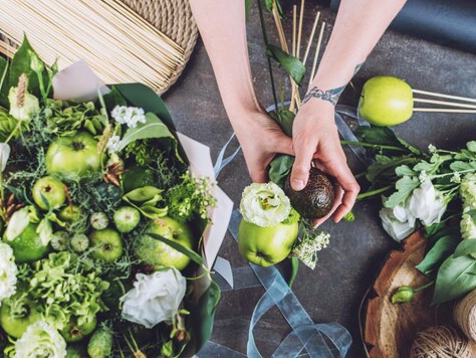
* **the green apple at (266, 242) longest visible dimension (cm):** 7.1
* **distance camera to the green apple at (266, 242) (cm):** 94.6
